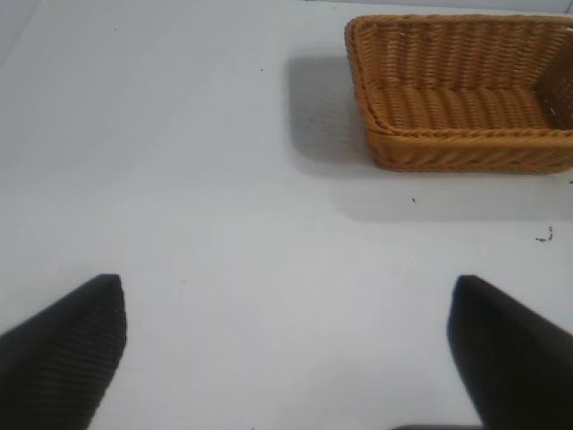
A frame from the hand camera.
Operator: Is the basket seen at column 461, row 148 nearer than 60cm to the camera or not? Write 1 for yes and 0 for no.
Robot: 1
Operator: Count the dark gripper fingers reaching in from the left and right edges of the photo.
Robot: Two dark gripper fingers reach in from the sides.
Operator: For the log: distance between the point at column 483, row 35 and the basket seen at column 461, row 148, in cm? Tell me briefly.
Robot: Looks like 15.7cm.
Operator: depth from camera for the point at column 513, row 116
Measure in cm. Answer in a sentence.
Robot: It's 47.9cm away.
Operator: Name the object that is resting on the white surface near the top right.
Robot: A brown woven basket is resting on the white surface.
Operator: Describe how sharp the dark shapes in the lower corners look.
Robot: The dark shapes in the lower corners look blurry and out of focus.
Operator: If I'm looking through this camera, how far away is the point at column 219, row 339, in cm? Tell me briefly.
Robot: 33.7cm or so.
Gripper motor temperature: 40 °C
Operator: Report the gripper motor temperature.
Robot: The gripper motor temperature is 40 °C.
